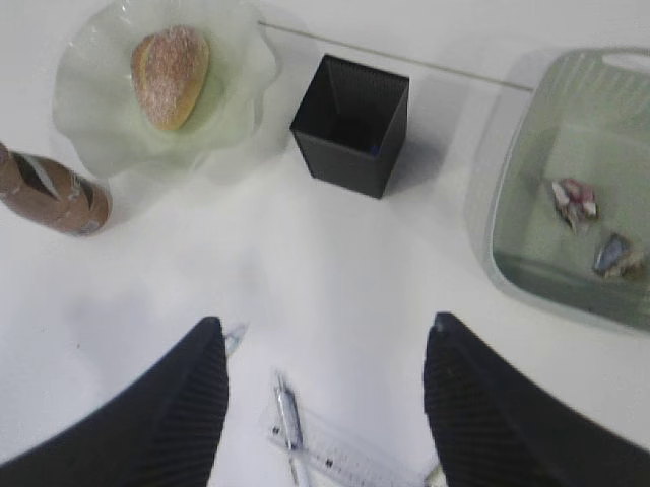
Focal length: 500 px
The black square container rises 10.5 cm from the tabletop.
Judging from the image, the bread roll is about 9.4 cm long.
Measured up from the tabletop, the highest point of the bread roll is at 6.6 cm.
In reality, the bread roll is 6.7 cm wide.
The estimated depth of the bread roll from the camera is 46.5 cm.
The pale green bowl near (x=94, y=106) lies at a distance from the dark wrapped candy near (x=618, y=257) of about 50.4 cm.
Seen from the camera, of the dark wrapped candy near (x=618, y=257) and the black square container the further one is the black square container.
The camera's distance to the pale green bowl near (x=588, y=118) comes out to 45.0 cm.
